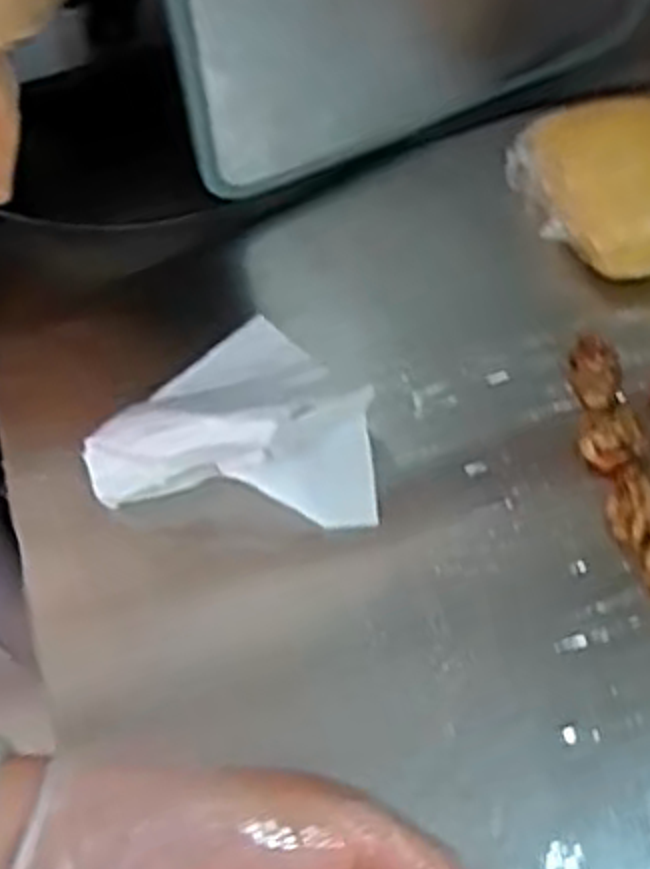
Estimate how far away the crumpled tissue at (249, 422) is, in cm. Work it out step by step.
Opposite edges: (84, 444), (372, 444)
Real size ≈ 14.6 cm
Size in the image = 372 − 84 = 288 px
Focal length ≈ 1170 px
Distance = focal length × real size ÷ size in the image = 1170 × 14.6 ÷ 288 = 59.3 cm
